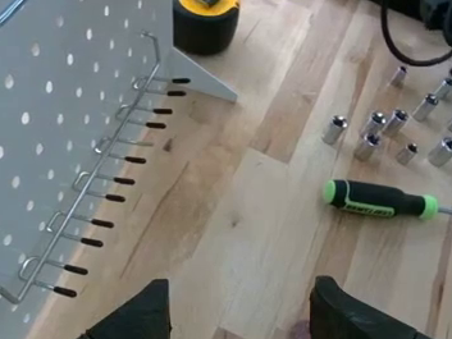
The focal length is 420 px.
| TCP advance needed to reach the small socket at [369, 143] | 0.347 meters |
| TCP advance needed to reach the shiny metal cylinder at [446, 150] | 0.334 meters |
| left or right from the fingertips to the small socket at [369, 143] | right |
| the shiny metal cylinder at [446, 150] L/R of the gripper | right |
